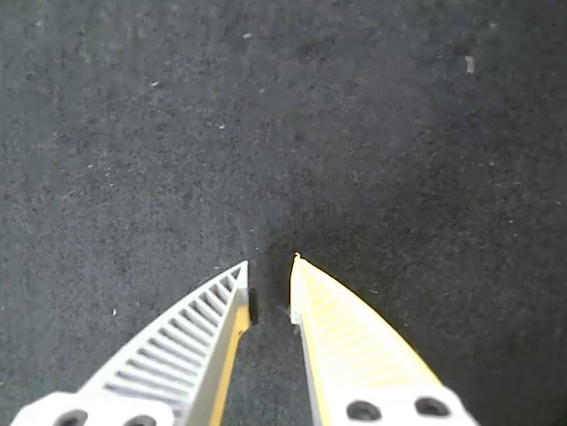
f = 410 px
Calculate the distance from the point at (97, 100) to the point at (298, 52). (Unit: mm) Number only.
64
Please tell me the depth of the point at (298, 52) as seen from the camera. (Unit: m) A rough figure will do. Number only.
0.12
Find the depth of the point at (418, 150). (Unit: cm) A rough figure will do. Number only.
12
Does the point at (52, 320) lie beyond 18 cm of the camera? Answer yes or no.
No.
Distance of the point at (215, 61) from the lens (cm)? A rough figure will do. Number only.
13
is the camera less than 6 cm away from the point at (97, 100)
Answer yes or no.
No.
